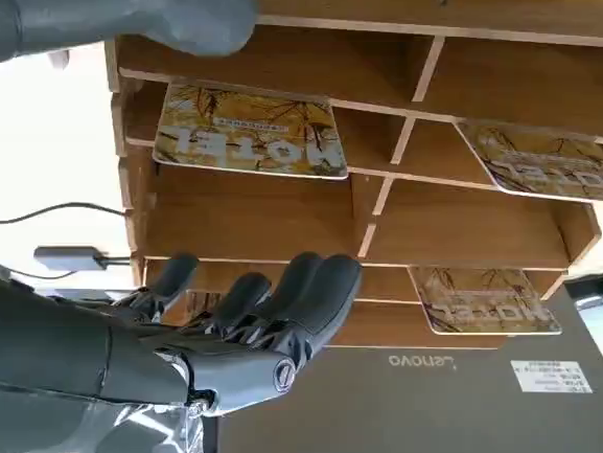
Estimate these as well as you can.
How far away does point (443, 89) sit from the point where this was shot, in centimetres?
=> 15.8 centimetres
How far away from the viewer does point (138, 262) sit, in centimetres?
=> 19.3 centimetres
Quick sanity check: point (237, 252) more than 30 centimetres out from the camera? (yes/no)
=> no
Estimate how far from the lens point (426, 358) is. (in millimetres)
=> 402 millimetres
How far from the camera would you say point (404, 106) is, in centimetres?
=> 14.9 centimetres
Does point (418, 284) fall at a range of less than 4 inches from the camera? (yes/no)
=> no
